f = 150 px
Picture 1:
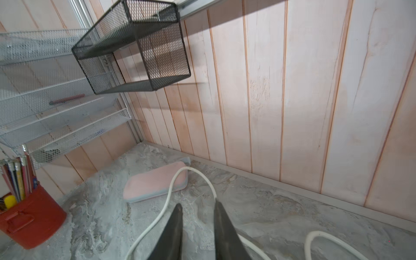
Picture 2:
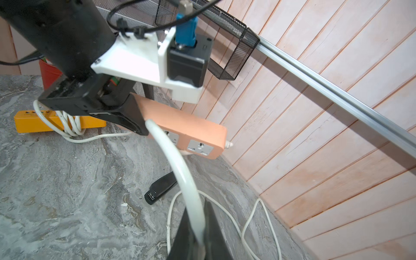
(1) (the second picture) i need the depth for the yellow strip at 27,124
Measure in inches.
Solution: 11.8
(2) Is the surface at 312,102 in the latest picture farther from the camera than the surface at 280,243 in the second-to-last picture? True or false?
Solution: True
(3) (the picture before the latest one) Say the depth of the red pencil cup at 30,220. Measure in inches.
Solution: 13.0
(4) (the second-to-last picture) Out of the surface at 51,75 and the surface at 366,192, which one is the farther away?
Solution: surface at 51,75
